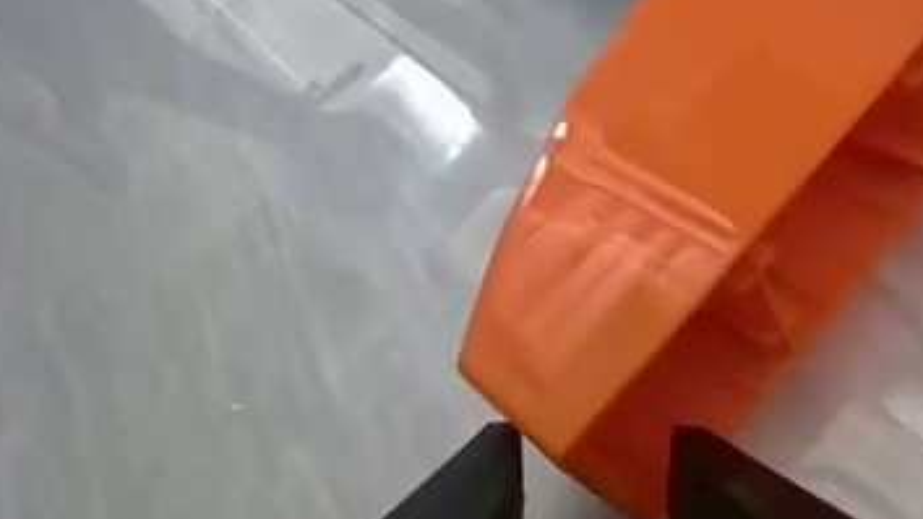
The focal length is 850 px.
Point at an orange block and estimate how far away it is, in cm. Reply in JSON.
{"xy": [856, 11], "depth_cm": 9.5}
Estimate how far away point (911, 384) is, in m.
0.108
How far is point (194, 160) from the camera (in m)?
0.203
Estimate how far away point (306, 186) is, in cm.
17.9
